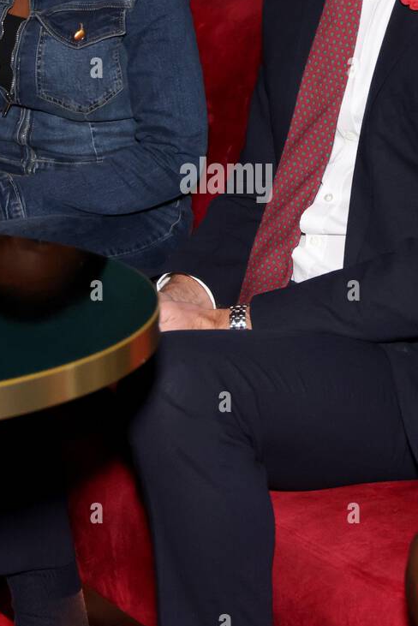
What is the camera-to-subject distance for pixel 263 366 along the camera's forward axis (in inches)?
83.4

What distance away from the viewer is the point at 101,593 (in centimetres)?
264

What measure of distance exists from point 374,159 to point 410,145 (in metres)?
0.06

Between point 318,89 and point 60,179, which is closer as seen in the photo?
point 318,89

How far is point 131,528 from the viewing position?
2493 mm

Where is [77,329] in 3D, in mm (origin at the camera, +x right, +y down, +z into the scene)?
(-148, 18, 1700)

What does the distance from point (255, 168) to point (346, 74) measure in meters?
0.33

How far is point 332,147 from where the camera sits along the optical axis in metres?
2.34

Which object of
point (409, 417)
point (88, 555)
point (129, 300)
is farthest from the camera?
point (88, 555)

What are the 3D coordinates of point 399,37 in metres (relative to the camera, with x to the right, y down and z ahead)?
(0.28, -0.41, 2.20)

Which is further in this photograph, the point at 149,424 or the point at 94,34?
the point at 94,34

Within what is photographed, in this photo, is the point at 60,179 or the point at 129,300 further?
the point at 60,179

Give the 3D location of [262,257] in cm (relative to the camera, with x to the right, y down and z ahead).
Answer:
(9, -9, 244)

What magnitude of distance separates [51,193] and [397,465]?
0.92m

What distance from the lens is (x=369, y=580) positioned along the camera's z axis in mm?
2026

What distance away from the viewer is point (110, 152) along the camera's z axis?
9.31 ft

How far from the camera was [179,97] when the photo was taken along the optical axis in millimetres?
2737

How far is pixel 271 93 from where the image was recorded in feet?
8.33

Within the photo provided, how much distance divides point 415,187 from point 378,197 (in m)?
0.06

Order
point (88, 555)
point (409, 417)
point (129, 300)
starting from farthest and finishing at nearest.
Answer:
1. point (88, 555)
2. point (409, 417)
3. point (129, 300)

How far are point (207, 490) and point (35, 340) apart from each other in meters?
0.50

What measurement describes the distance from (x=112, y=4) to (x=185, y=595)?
47.4 inches

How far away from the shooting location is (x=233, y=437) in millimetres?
2094
